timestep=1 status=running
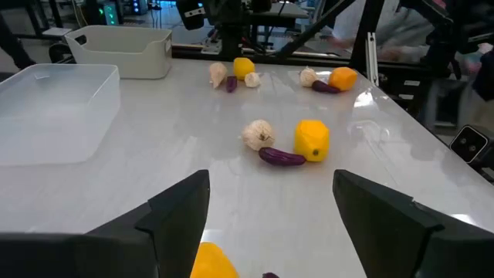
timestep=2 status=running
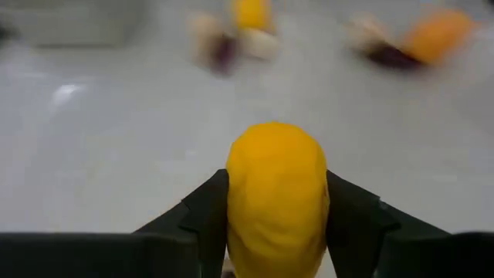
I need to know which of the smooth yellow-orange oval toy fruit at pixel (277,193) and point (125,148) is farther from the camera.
The more distant is point (125,148).

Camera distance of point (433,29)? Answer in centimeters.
Maybe 28.0 cm.

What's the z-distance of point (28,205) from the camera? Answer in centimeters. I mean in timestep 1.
I'd say 25.0 cm.

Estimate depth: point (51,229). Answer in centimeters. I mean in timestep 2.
23.1 cm, roughly.

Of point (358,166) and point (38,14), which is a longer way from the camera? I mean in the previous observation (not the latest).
Probably point (38,14).

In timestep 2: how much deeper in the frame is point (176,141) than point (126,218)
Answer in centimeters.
Approximately 4.5 cm.

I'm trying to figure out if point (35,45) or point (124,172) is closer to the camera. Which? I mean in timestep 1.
Point (124,172) is the nearer one.

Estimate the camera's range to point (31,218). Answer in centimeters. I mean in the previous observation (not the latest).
23.8 cm.

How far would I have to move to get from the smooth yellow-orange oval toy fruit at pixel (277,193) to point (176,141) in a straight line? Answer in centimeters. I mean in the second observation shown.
Somewhere around 21.1 cm.

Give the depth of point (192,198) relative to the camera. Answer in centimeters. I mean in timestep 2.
Approximately 7.6 cm.

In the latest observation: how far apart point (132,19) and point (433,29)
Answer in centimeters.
38.1 cm

